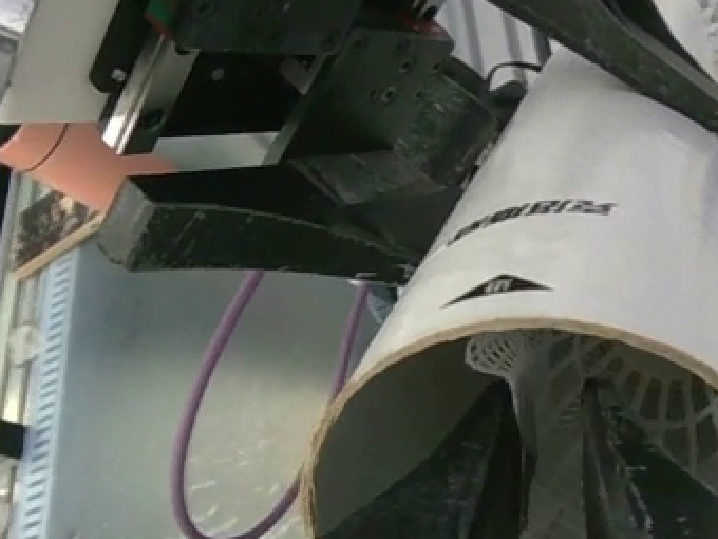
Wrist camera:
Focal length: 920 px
estimated depth of the surface at (x=670, y=489): 3.5 inches
the surface at (x=241, y=502) depth from viewpoint: 24.2 inches
which nearer the surface at (x=357, y=455) vs the surface at (x=172, y=41): the surface at (x=357, y=455)
depth at the surface at (x=180, y=294): 29.6 inches
the surface at (x=702, y=56) to the surface at (x=670, y=489) dist: 18.9 inches
nearer of the surface at (x=533, y=495) and the surface at (x=702, y=56): the surface at (x=533, y=495)
